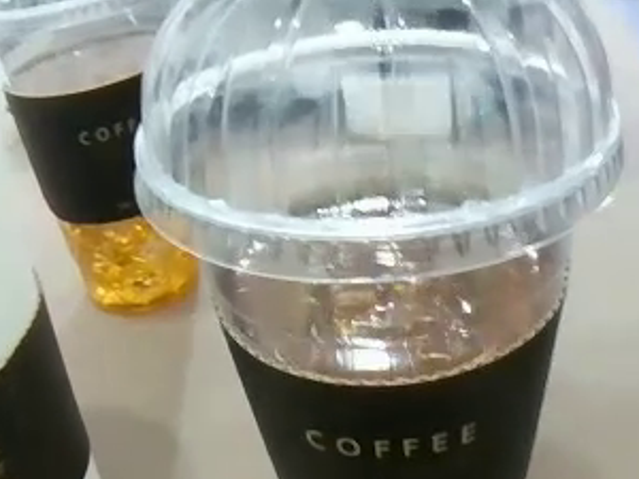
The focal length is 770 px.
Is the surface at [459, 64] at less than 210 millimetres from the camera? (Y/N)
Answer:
Y
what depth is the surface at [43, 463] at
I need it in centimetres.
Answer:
20.4 centimetres
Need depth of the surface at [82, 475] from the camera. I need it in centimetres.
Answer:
22.4 centimetres
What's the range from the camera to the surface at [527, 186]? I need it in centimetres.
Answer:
11.3 centimetres
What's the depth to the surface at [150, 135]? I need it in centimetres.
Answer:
13.4 centimetres
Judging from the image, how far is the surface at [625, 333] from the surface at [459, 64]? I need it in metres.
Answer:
0.223 metres
